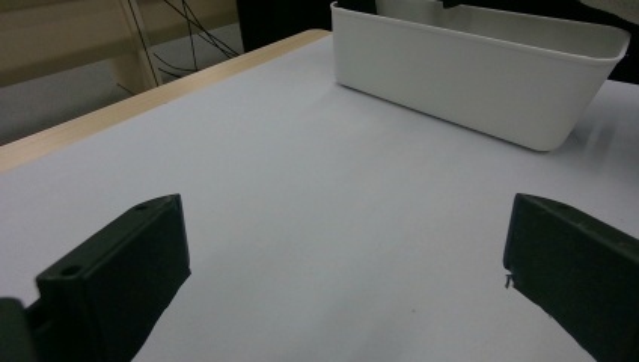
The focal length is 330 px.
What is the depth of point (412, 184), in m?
0.286
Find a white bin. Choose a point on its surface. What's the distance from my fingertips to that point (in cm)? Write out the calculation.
Where the fingertips would meet: pixel (347, 202), depth ≈ 11.4 cm
White bin: pixel (502, 71), depth ≈ 29.3 cm
Forward = object depth - fingertip depth = 29.3 - 11.4 = 17.9 cm
Right of the fingertips ≈ 15.5 cm
Down from the fingertips ≈ -10.6 cm
Distance = sqrt(forward^2 + right^2 + down^2) = sqrt(17.9^2 + 15.5^2 + (-10.6)^2) = 25.9 cm
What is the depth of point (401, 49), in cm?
34.2
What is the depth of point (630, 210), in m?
0.265
